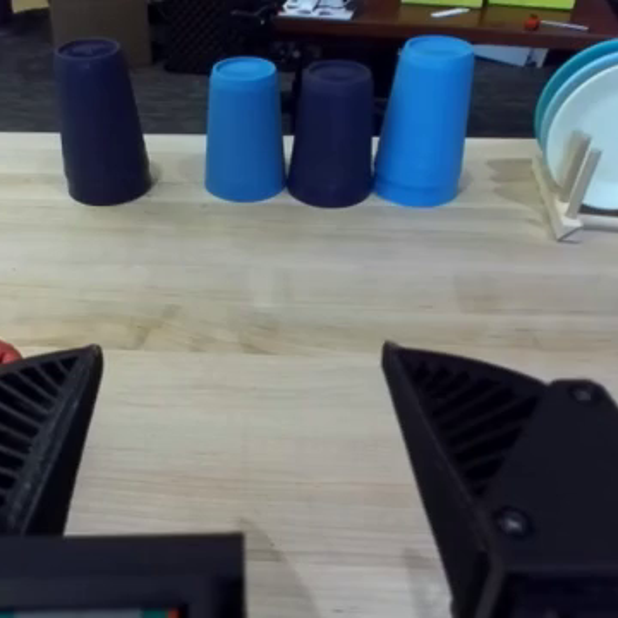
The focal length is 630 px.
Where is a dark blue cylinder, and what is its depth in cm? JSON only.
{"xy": [107, 163], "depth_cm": 52.1}
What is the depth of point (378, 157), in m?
0.538
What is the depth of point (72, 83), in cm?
48.5
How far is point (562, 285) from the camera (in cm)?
45.0
